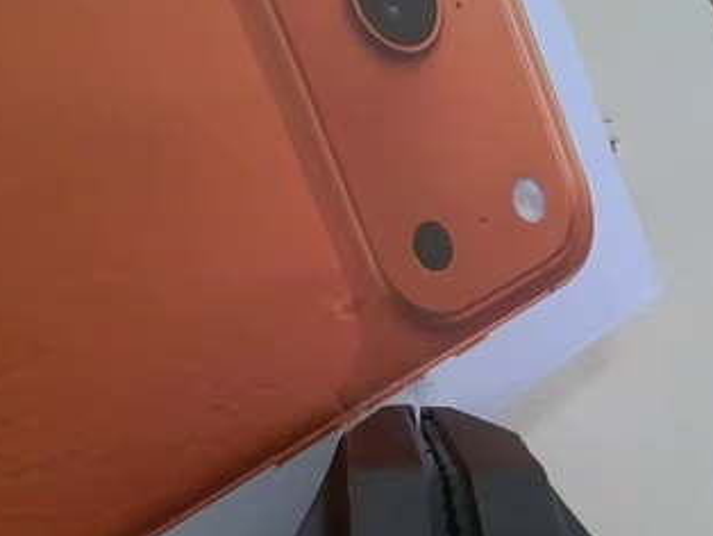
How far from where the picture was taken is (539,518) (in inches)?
2.87

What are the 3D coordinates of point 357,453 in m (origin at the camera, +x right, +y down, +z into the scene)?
(0.000, 0.018, 0.085)

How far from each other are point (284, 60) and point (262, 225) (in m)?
0.022

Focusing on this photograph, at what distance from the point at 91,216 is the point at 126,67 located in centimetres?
1.8

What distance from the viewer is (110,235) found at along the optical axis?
9.4 centimetres

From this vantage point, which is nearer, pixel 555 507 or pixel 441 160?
pixel 555 507

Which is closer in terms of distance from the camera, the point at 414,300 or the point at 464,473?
the point at 464,473

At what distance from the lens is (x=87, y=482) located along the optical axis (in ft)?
0.284

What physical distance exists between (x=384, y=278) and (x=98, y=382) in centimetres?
3.8

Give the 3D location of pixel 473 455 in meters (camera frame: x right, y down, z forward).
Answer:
(0.011, 0.018, 0.083)

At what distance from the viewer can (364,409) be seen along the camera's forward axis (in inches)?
4.21

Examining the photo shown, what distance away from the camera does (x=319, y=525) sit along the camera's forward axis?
0.253 ft

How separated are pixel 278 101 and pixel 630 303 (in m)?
0.069

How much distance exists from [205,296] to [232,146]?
0.060 ft

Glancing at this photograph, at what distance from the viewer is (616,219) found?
145 millimetres

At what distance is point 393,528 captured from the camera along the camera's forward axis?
0.072 m

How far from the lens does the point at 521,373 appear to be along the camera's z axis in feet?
0.417

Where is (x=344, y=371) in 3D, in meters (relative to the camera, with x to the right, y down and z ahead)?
(-0.001, 0.012, 0.106)

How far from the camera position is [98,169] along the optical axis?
0.095 m

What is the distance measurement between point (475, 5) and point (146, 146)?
0.058m

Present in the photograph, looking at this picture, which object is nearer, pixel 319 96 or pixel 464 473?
pixel 464 473
